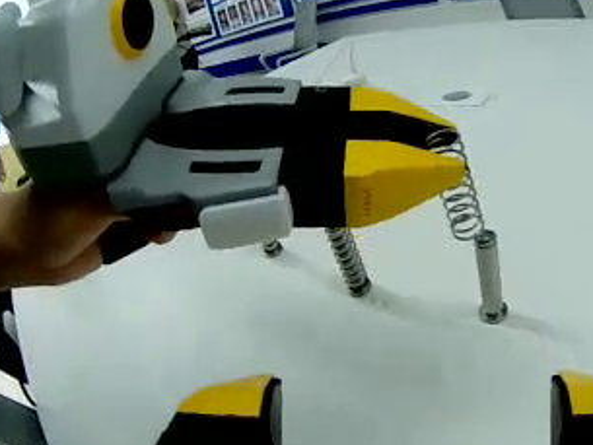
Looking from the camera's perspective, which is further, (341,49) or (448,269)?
(341,49)

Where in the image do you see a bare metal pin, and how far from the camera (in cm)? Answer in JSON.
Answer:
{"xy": [488, 276], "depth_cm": 18.7}

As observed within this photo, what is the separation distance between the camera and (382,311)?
246 millimetres

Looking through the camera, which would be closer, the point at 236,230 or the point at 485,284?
the point at 236,230

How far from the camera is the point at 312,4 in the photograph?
8.361 ft

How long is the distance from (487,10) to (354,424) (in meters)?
2.311

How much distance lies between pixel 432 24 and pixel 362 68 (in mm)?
1725

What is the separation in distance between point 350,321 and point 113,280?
289mm

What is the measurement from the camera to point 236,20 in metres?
3.400

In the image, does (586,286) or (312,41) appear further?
(312,41)

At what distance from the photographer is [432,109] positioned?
0.494 metres

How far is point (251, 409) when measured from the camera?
0.303 ft

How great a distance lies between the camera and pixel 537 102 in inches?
16.26

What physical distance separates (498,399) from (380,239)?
16.3 centimetres

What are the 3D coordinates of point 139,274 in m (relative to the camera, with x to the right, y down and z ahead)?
(-0.168, 0.055, 0.406)

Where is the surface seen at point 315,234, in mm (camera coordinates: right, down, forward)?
(16, 10, 348)

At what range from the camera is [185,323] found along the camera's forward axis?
0.311 m

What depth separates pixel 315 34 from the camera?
2.635 m
